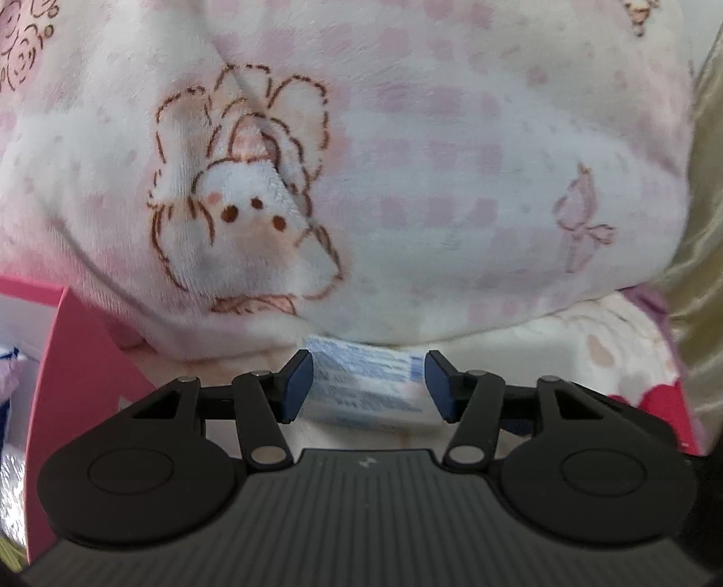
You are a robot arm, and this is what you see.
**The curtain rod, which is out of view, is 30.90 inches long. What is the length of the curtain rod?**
The curtain rod is 30.90 inches long.

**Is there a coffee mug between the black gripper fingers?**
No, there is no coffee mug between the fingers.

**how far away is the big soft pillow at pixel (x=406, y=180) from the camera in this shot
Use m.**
0.158 meters

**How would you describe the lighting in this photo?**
Soft and diffuse

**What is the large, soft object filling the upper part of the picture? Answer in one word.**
Pillow

